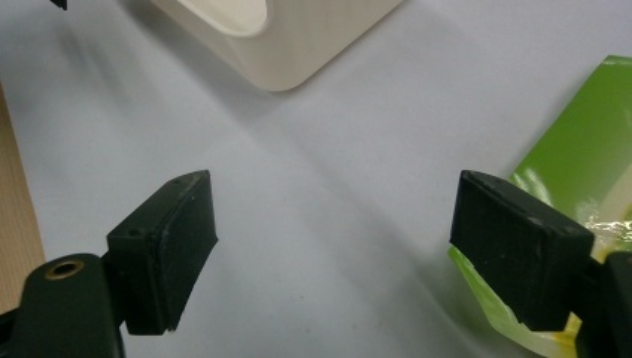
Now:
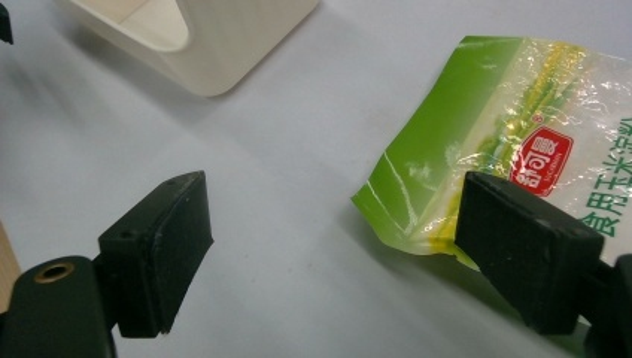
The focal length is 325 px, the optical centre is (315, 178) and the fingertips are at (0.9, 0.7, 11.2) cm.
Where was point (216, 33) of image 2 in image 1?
[297, 20]
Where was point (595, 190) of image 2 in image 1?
out of view
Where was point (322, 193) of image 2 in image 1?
[401, 233]
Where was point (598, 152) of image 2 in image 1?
out of view
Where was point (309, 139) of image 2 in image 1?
[388, 161]
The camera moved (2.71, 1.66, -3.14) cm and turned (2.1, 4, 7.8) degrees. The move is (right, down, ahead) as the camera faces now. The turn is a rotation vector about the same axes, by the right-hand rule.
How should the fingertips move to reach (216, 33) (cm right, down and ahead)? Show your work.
In image 1: (297, 20)
Lens distortion: small
With the camera's turn undone = (297, 20) rotated by (-2.1, -4, -7.8) degrees = (254, 39)
Disparity in x = 254 - 216 = 38 px
Pixels from centre = 254 - 315 = -61 px
Depth = (focal length * move right - pixels from centre * move ahead) / disparity = (325 * 2.71 - (-61) * (-3.14)) / 38 = (880.75 - 191.54) / 38 = 689.21 / 38 = 18.1 cm
Right of the camera = (x - centre x) * depth / focal length = (216 - 315) * 18.1 / 325 = -5.5 cm
Down from the camera = (y - centre y) * depth / focal length = (33 - 178) * 18.1 / 325 = -8.1 cm
Offset = (right, down, depth) - fingertips = (-5.5, -8.1, 18.1) - (0.9, 0.7, 11.2) = (-6.4, -8.8, 6.9) cm
Would closing now pinch that exact spot? no
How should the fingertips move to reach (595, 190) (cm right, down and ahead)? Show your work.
In image 1: out of view, so can't triangulate
Depth by eye ~ 13.6 cm
Right of the camera = (x - centre x) * depth / focal length = (595 - 315) * 13.6 / 325 = 11.7 cm
Down from the camera = (y - centre y) * depth / focal length = (190 - 178) * 13.6 / 325 = 0.5 cm
Offset = (right, down, depth) - fingertips = (11.7, 0.5, 13.6) - (0.9, 0.7, 11.2) = (10.8, -0.2, 2.4) cm
Would closing now pinch that exact spot? no
